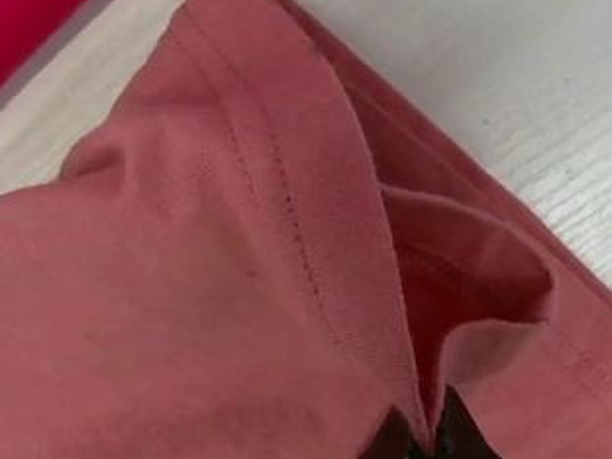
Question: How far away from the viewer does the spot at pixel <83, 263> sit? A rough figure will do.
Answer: around 19 cm

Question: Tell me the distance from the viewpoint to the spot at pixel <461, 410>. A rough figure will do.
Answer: around 13 cm

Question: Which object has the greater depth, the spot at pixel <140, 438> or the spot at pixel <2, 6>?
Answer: the spot at pixel <140, 438>

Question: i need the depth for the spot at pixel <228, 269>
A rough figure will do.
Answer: around 18 cm

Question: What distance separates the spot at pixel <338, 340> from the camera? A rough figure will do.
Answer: around 16 cm

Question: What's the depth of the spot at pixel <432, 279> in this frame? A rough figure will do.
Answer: around 18 cm

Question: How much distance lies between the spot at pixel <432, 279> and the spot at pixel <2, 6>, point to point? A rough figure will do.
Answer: around 11 cm

